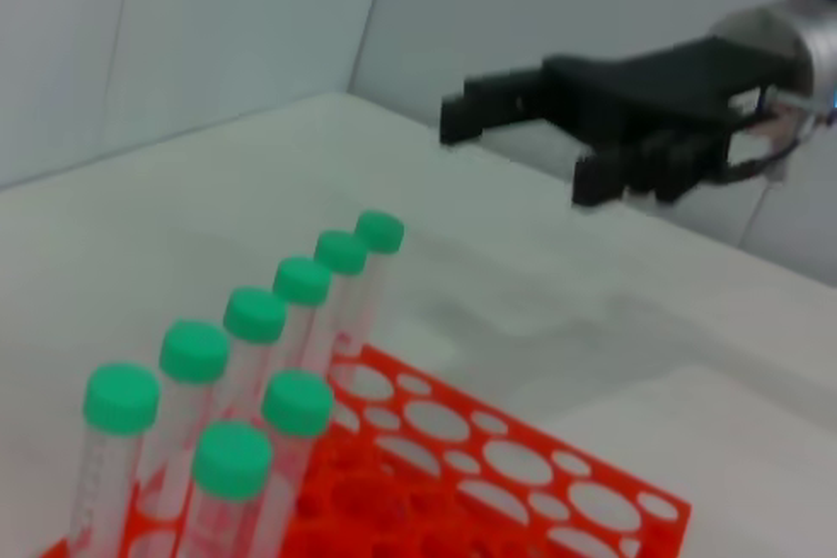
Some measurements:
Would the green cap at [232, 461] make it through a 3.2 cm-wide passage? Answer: Yep.
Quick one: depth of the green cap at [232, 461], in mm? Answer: Depth: 273 mm.
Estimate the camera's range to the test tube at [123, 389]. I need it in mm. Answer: Close to 287 mm.
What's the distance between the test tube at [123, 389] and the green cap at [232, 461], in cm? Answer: My estimate is 3.7 cm.
